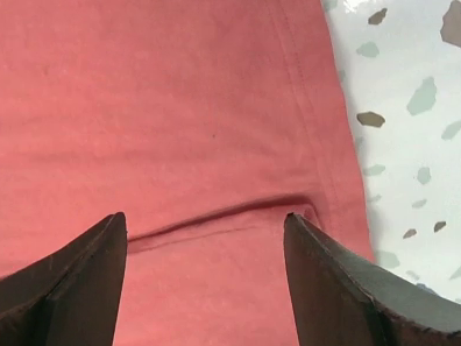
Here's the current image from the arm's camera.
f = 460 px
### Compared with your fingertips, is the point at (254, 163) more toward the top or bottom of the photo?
Top.

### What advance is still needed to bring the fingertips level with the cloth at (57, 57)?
~11.4 cm.

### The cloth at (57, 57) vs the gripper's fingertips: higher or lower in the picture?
Higher.

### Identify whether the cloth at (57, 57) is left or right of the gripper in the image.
Left.

